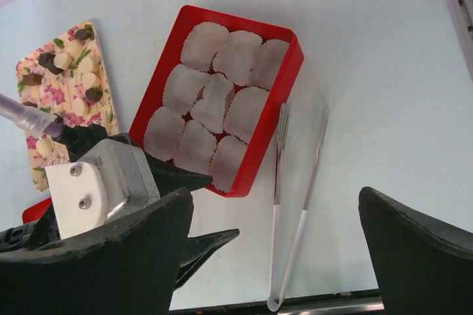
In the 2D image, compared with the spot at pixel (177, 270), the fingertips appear higher.
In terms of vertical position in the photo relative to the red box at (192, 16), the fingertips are further down.
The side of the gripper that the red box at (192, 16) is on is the left.
